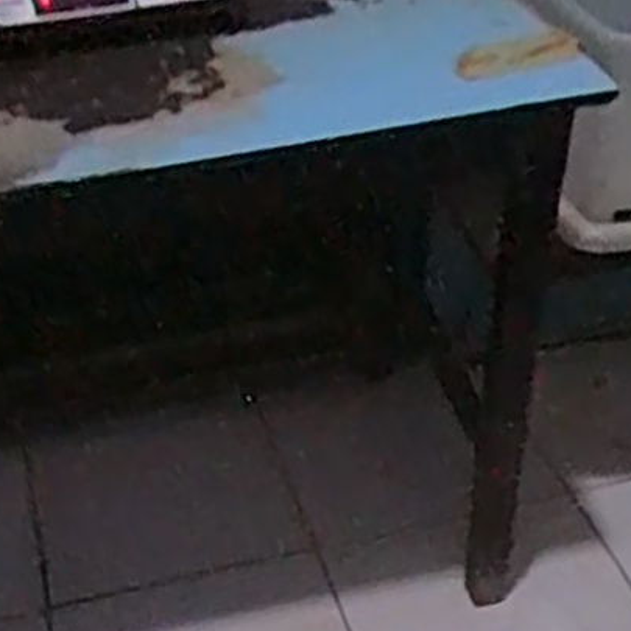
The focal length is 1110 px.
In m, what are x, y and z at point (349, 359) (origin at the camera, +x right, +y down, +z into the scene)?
(0.044, 0.057, 1.435)

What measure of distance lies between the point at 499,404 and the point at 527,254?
23.7cm

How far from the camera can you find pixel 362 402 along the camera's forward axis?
1492 mm

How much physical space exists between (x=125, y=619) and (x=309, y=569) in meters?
0.277

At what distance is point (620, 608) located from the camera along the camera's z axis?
1.507m

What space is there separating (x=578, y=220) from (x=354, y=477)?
0.471 meters

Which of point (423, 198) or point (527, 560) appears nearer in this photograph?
point (423, 198)

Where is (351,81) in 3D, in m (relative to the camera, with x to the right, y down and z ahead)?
(0.034, -0.226, 1.114)

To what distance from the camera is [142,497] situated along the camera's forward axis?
1496mm

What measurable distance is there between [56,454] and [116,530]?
0.151 metres

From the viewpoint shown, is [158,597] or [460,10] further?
[158,597]

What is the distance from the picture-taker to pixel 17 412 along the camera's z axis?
1.385m

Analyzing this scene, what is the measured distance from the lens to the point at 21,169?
102.3cm

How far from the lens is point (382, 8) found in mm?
1307

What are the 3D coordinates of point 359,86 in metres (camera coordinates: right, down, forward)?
(0.041, -0.219, 1.102)

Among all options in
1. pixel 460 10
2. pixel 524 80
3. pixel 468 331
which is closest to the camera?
pixel 524 80

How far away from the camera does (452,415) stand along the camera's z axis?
152.3 cm

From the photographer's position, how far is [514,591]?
1556 mm

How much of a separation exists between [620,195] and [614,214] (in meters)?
0.029

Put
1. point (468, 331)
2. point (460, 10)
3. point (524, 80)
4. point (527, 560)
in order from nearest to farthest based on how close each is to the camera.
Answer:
1. point (524, 80)
2. point (460, 10)
3. point (468, 331)
4. point (527, 560)

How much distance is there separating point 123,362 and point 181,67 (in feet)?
1.198

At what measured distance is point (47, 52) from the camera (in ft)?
4.155
